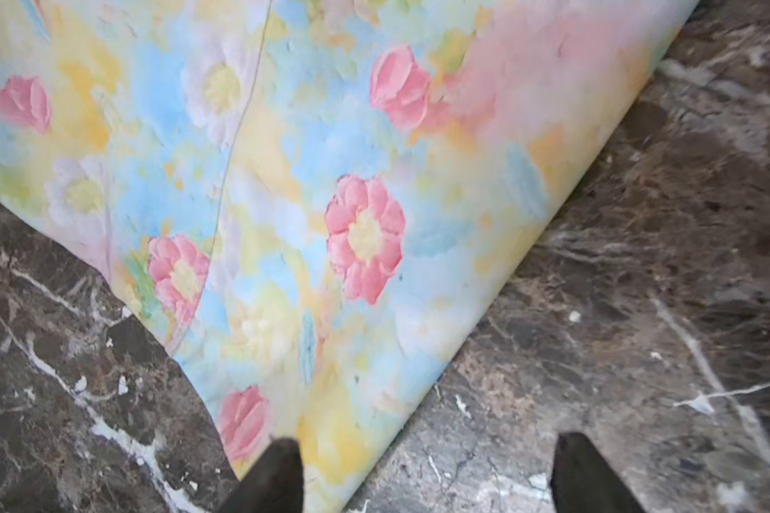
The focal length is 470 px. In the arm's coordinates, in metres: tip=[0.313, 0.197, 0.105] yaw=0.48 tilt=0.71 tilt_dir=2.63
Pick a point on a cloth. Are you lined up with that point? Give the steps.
Cloth: pixel (279, 28)
Spot straight below the gripper: (528, 364)
Gap right in the picture ≈ -0.091 m
Gap up in the picture ≈ 0.125 m
Picture right, in the arm's axes = (cos(yaw), sin(yaw)) = (cos(0.48), sin(0.48)) = (0.887, 0.462)
Picture up, in the arm's axes = (-sin(yaw), cos(yaw)) = (-0.462, 0.887)
Move = gap right × picture right + gap up × picture up = -0.091 × (0.887, 0.462) + 0.125 × (-0.462, 0.887) = (-0.138, 0.069) m
Goal = tip + move = (0.313, 0.197) + (-0.138, 0.069) = (0.175, 0.266) m
Length of the move = √((-0.138)² + 0.069²) = 0.154 m
Lined up (within 0.02 m)? 0.154 ≥ 0.02, so no
